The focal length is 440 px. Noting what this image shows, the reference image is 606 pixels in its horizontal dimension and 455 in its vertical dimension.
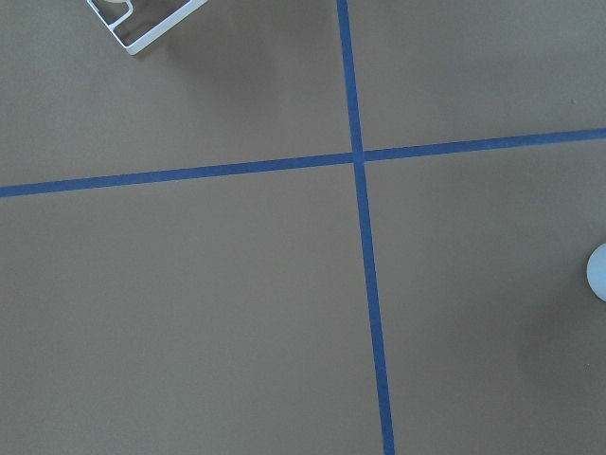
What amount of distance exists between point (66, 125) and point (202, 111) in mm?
129

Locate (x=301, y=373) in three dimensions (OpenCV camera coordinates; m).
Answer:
(-0.002, 0.129, 0.395)

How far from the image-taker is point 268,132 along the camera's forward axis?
41.1cm

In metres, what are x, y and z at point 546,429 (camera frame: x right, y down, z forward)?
(0.216, 0.177, 0.389)

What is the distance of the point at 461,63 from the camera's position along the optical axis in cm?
41.2

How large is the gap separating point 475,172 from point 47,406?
17.49 inches

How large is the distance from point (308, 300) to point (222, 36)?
0.854 ft

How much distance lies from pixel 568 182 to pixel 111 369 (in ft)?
1.476

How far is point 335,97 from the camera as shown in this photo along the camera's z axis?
0.412 meters

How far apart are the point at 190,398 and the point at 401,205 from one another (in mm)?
258

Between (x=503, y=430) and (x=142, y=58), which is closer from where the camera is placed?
(x=503, y=430)

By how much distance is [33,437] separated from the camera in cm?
39.5

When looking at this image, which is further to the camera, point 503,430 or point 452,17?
point 452,17

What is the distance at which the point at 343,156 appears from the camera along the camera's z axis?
1.338 feet

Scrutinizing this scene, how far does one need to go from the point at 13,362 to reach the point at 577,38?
60.3 cm

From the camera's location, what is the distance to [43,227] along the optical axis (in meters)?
0.408

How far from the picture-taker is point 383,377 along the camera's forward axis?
1.293ft

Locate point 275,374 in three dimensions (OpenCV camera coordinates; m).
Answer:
(-0.026, 0.130, 0.395)

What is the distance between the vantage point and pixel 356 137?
40.9cm

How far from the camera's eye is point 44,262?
40.5 cm
